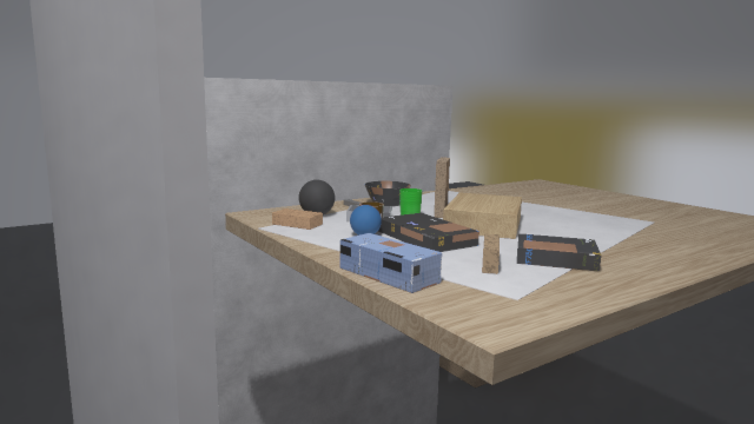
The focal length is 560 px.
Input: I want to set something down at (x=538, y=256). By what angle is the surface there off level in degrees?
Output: 90
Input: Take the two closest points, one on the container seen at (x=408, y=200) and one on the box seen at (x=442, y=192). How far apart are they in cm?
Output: 2
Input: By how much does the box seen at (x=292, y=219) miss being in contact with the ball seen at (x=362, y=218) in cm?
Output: 6
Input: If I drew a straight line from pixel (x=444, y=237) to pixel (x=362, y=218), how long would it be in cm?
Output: 11
